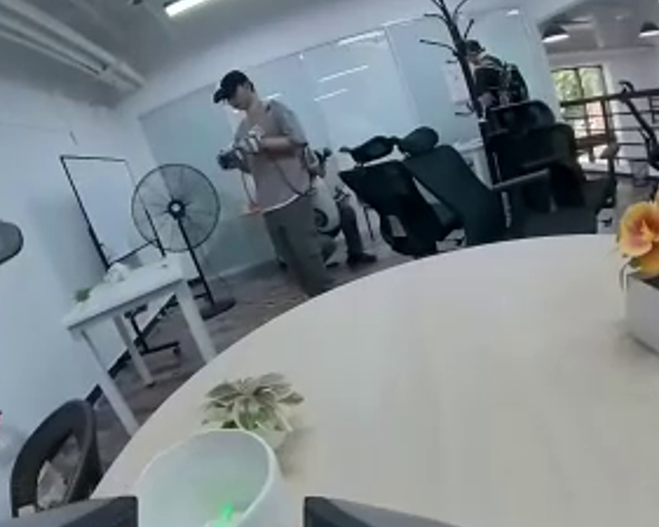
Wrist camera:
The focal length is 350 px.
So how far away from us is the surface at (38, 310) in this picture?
1.727 m
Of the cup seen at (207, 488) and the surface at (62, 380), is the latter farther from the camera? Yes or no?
Yes
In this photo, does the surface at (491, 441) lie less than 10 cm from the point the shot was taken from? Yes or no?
No
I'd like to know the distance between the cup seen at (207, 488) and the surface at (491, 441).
0.243 m
